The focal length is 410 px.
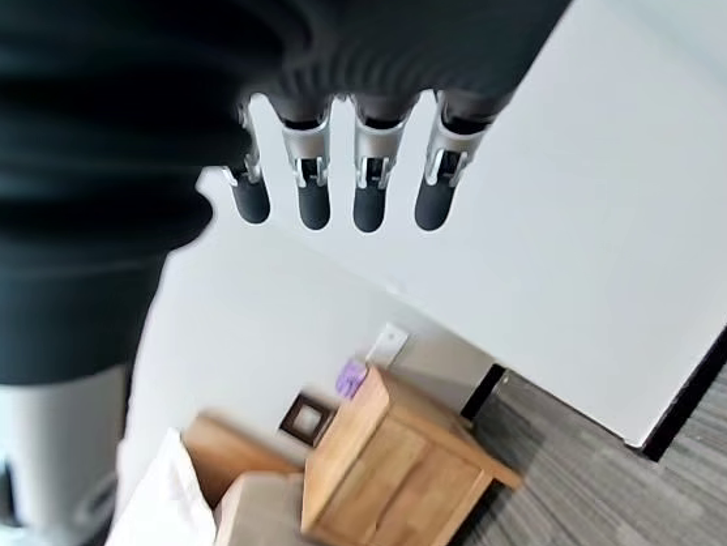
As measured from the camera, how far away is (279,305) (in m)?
1.07

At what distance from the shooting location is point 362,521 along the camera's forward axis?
856 millimetres

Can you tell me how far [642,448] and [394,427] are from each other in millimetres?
416

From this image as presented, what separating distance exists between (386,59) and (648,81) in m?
0.69

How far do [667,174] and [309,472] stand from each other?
92.6 cm

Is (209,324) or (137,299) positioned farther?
(209,324)

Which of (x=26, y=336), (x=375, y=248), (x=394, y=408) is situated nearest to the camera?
(x=26, y=336)

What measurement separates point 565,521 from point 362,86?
3.018 feet

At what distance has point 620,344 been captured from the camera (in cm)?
67.7

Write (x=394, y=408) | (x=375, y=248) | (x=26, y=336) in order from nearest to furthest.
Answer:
(x=26, y=336)
(x=375, y=248)
(x=394, y=408)

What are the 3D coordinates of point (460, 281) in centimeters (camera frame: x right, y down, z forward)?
(14.4, 1.3, 63.5)

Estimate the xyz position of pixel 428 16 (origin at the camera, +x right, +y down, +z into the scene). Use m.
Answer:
(0.009, -0.037, 0.063)

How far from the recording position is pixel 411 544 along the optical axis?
2.889ft

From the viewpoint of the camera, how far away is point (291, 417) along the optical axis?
1098 mm

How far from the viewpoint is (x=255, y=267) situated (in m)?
1.05

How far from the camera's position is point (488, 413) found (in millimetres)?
1073

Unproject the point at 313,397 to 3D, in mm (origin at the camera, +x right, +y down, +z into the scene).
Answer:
(-137, 344, 1113)

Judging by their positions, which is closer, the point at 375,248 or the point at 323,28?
the point at 323,28

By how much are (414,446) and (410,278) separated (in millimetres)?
417

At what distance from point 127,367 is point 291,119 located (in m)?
0.08

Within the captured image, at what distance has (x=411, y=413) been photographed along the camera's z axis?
2.786 feet

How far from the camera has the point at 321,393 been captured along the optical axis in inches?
43.88
